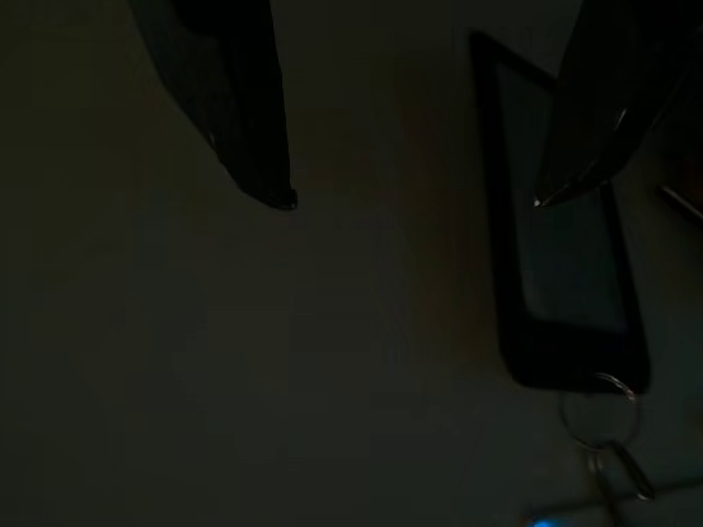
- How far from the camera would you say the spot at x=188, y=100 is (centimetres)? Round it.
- 8 centimetres
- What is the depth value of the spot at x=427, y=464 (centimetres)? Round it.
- 13 centimetres
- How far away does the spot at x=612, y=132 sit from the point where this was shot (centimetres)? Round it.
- 8 centimetres
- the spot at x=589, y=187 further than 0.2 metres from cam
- no
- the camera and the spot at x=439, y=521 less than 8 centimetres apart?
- no
